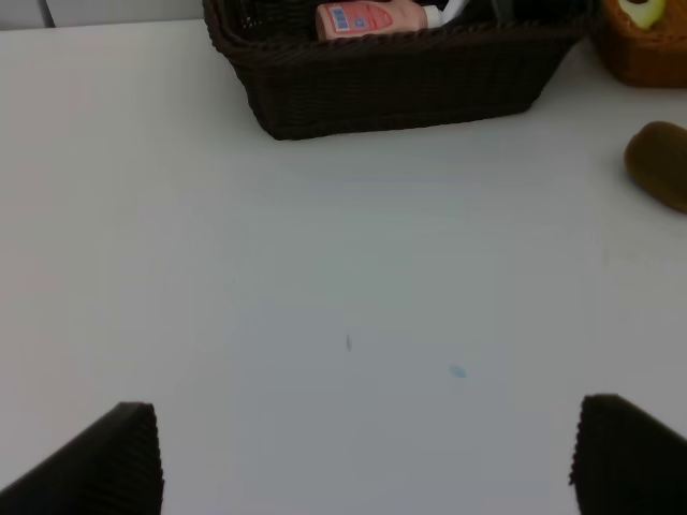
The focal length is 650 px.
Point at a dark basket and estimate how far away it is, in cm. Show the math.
Pixel: (398, 86)
Opposite edges: (235, 69), (555, 69)
Apparent size = 555 - 235 = 320 px
Actual size: about 25.3 cm
Distance = focal length * actual size / apparent size = 650 * 25.3 / 320 = 51.4 cm
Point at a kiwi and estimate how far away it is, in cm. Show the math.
Pixel: (660, 162)
Opposite edges: (655, 122), (655, 199)
Apparent size = 199 - 122 = 77 px
Actual size: about 5.9 cm
Distance = focal length * actual size / apparent size = 650 * 5.9 / 77 = 49.8 cm
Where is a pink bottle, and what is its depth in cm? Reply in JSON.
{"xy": [370, 19], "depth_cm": 57.6}
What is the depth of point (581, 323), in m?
0.44
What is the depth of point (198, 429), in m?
0.39
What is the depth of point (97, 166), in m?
0.52
